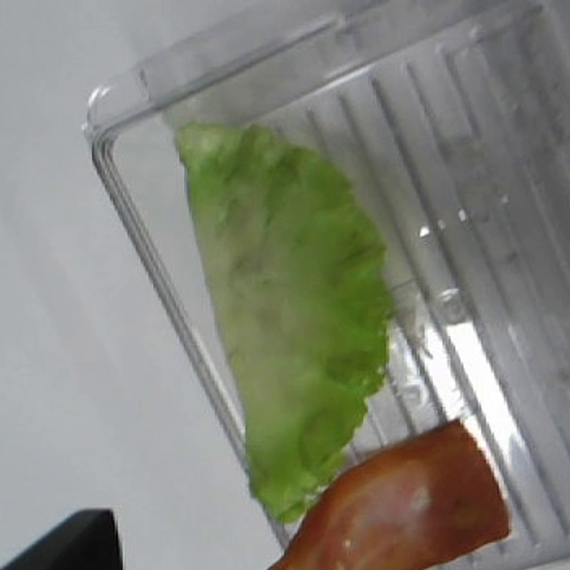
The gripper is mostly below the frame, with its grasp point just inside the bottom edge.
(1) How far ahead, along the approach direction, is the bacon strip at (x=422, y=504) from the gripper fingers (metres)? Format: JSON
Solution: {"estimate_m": 0.128}
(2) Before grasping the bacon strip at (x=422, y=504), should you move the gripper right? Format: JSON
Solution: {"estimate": true}
